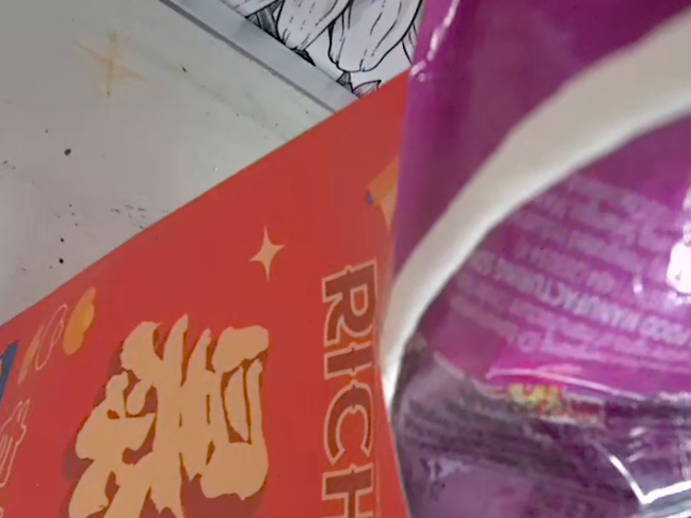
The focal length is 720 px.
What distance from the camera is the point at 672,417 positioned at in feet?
0.289

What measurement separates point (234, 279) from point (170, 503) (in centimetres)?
4.8

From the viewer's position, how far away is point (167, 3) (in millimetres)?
457

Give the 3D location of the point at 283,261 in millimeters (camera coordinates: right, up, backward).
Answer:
(-12, -2, -155)

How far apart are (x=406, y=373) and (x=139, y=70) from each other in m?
0.344

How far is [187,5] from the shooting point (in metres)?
0.465

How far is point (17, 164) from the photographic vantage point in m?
0.349

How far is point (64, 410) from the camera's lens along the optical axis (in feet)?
0.693

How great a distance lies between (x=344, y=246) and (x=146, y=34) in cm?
31.5

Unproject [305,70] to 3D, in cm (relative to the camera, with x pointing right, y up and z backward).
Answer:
(-2.3, 11.5, -52.5)

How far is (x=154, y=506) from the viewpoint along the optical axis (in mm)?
157

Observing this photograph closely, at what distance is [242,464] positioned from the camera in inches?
5.51

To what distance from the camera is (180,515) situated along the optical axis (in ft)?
0.488

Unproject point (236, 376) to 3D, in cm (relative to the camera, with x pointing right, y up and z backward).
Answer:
(-2.2, -2.4, -15.2)

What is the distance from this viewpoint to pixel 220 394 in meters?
0.154
